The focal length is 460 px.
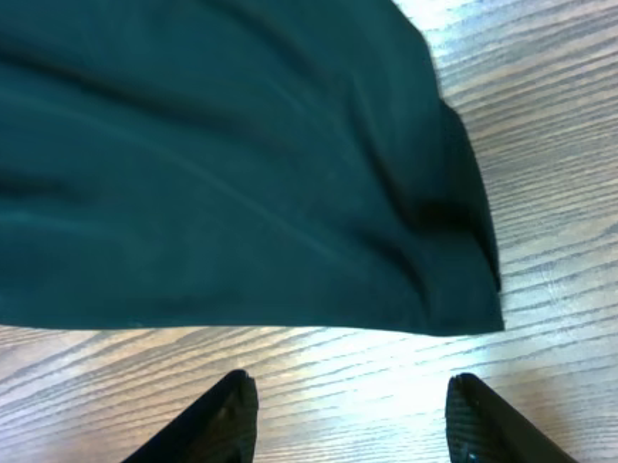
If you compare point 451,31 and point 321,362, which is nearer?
point 451,31

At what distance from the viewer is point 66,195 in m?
0.275

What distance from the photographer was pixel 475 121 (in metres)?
0.205

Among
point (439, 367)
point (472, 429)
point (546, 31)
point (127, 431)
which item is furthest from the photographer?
point (127, 431)

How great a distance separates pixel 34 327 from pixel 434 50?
1.011ft

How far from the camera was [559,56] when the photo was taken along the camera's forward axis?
18.6 centimetres

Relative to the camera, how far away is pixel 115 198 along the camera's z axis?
268 millimetres

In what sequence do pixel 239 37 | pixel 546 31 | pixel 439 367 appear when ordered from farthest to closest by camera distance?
1. pixel 439 367
2. pixel 239 37
3. pixel 546 31

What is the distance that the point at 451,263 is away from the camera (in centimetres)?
23.5

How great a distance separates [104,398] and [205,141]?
21.8cm

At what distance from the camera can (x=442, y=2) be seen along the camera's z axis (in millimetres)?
190

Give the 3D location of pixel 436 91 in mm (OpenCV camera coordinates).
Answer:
(58, -64, 204)

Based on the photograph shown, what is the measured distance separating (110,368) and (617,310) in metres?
0.319

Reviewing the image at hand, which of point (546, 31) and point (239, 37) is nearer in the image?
point (546, 31)

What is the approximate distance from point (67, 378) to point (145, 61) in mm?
239

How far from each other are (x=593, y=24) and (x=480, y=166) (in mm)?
73

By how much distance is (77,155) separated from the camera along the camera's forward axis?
26.2 centimetres

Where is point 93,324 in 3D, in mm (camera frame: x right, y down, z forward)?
(-140, 61, 314)

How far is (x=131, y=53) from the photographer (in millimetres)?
231

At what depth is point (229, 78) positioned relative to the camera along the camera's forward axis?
0.225 m

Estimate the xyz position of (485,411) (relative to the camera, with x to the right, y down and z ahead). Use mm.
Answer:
(28, 29, 71)

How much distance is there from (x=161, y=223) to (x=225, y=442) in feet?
0.677

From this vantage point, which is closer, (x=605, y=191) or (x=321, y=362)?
(x=605, y=191)
